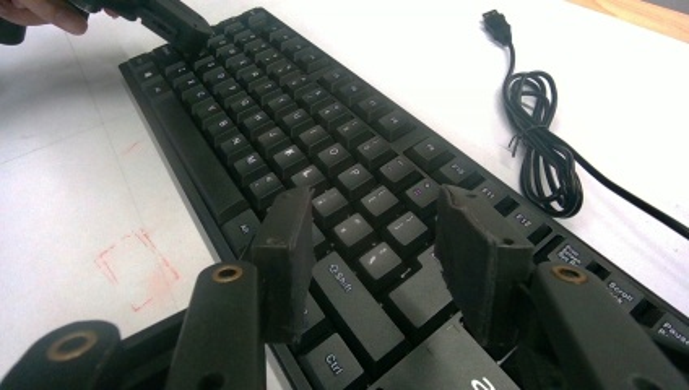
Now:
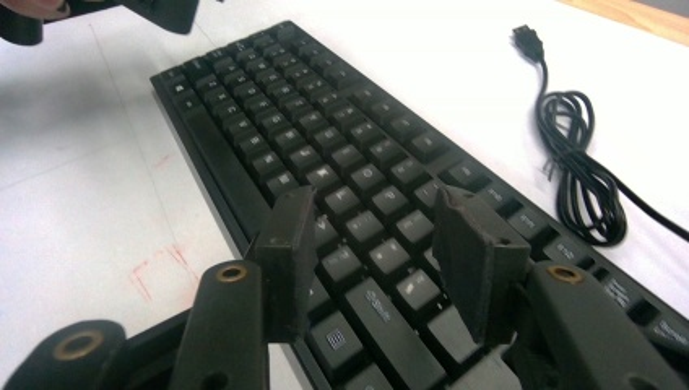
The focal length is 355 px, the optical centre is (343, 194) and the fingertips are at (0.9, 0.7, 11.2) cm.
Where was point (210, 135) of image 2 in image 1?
[178, 120]
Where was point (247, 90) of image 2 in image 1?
[217, 75]
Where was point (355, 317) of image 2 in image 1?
[319, 291]
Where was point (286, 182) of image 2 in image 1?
[253, 162]
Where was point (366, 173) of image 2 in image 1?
[332, 151]
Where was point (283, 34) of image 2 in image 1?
[254, 21]
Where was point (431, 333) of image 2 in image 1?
[393, 304]
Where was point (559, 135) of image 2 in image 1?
[524, 114]
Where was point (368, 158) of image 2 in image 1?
[335, 138]
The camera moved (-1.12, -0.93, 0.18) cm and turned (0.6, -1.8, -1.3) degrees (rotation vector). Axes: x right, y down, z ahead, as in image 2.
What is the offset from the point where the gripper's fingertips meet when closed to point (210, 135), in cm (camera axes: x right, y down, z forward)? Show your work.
In image 1: (178, 120)
Lens distortion: small
With the camera's turn undone = (178, 120) rotated by (-0.6, 1.8, 1.3) degrees = (193, 121)
Parallax in x = 193 - 210 = -17 px
Pixels from centre = 193 - 343 = -150 px
Depth = (focal length * move right - pixels from centre * move ahead) / parallax = (355 * (-1.12) - (-150) * 0.18) / (-17) = (-397.6 - (-27)) / (-17) = -370.6 / (-17) = 21.8 cm
Right of the camera = (x - centre x) * depth / focal length = (210 - 343) * 21.8 / 355 = -8.2 cm
Down from the camera = (y - centre y) * depth / focal length = (135 - 194) * 21.8 / 355 = -3.6 cm
Offset = (right, down, depth) - fingertips = (-8.2, -3.6, 21.8) - (0.9, 0.7, 11.2) = (-9.1, -4.3, 10.6) cm
If I closed now, would that point be between the fingertips? no
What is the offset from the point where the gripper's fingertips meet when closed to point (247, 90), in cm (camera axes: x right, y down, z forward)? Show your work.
In image 1: (217, 75)
Lens distortion: small
With the camera's turn undone = (217, 75) rotated by (-0.6, 1.8, 1.3) degrees = (232, 78)
Parallax in x = 232 - 247 = -15 px
Pixels from centre = 232 - 343 = -111 px
Depth = (focal length * move right - pixels from centre * move ahead) / parallax = (355 * (-1.12) - (-111) * 0.18) / (-15) = (-397.6 - (-19.98)) / (-15) = -377.62 / (-15) = 25.2 cm
Right of the camera = (x - centre x) * depth / focal length = (247 - 343) * 25.2 / 355 = -6.8 cm
Down from the camera = (y - centre y) * depth / focal length = (90 - 194) * 25.2 / 355 = -7.4 cm
Offset = (right, down, depth) - fingertips = (-6.8, -7.4, 25.2) - (0.9, 0.7, 11.2) = (-7.7, -8.1, 14.0) cm
If I closed now, would that point be between the fingertips? no
